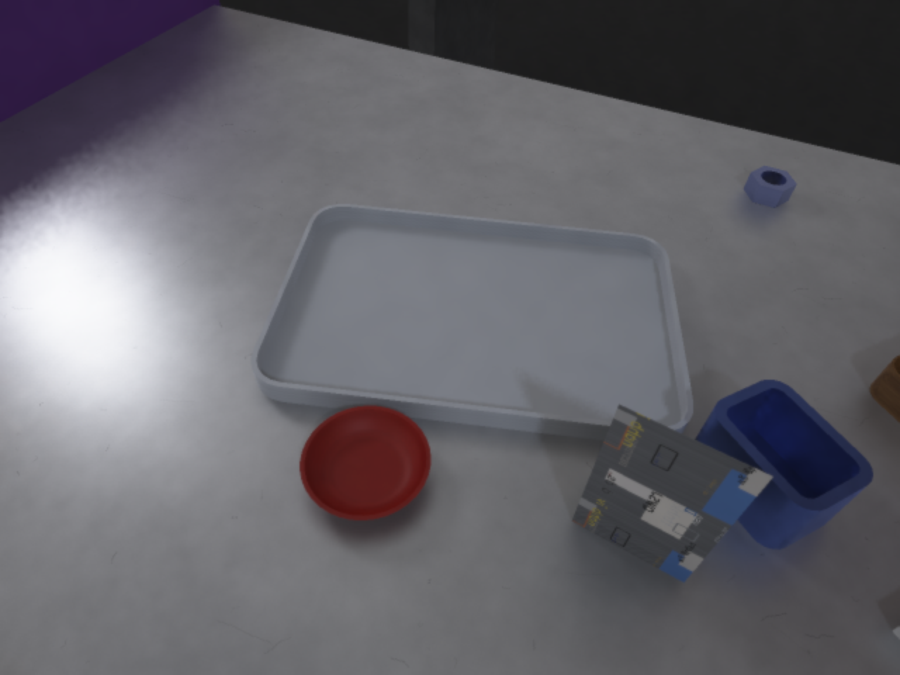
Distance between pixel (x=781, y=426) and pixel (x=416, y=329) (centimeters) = 26.7
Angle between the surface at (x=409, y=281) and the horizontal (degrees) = 0
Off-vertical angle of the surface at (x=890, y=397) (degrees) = 0
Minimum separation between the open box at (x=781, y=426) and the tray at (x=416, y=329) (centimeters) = 0.9
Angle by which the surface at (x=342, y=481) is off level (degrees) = 0
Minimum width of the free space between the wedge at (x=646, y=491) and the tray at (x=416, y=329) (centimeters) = 0.9
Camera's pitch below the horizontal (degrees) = 48
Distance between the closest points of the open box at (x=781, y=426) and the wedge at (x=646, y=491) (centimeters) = 0.8
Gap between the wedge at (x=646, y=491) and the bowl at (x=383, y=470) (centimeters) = 9.4
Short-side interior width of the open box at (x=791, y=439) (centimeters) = 4.8
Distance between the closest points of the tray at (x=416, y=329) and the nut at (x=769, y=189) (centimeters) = 15.1
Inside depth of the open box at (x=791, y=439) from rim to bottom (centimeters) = 4.5
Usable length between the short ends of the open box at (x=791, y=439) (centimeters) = 6.9
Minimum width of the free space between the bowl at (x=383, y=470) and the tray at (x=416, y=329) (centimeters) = 0.5
